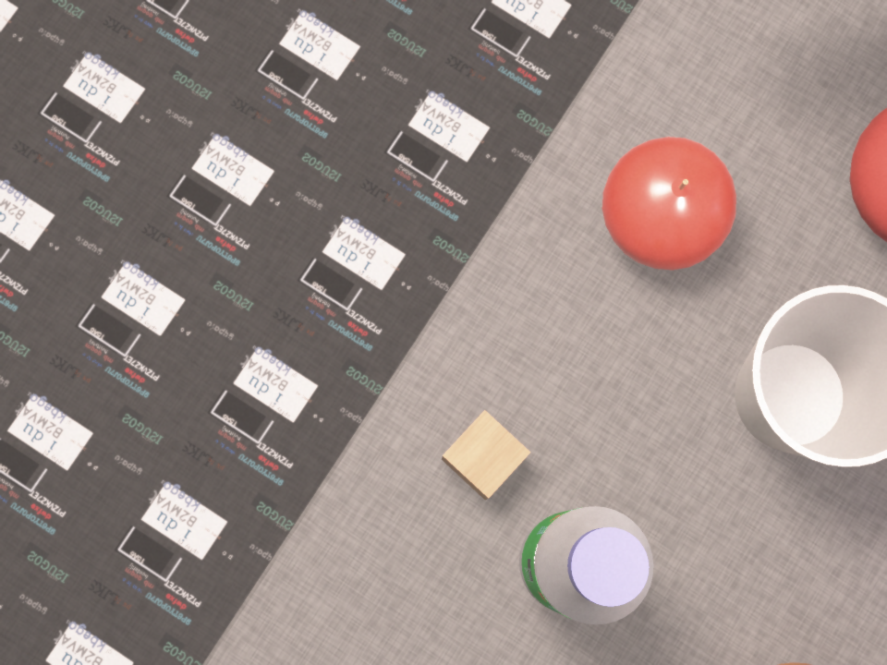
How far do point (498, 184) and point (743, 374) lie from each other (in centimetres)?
82.4

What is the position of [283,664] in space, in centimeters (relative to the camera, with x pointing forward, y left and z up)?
(63.6, 7.7, -15.9)

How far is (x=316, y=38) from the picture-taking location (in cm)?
144.6

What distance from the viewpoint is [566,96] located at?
1442 millimetres

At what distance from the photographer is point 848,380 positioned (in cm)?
65.1

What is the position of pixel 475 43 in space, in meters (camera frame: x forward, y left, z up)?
(1.449, -0.035, 0.314)

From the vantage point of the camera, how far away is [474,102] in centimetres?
143.9

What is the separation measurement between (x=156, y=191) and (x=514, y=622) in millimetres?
893

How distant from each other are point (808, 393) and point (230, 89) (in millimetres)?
925

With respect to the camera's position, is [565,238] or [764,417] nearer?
[764,417]

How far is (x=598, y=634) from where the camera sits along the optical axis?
2.105 feet

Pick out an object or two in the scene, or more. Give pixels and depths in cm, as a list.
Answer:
- cup (820, 378): 66.0 cm
- bottle (588, 564): 51.3 cm

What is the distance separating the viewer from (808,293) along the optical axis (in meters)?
0.586

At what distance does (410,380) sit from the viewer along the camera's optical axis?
0.659 m

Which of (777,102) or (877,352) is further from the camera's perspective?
(777,102)

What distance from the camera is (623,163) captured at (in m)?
0.634

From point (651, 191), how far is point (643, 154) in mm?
21

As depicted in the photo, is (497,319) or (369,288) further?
(369,288)
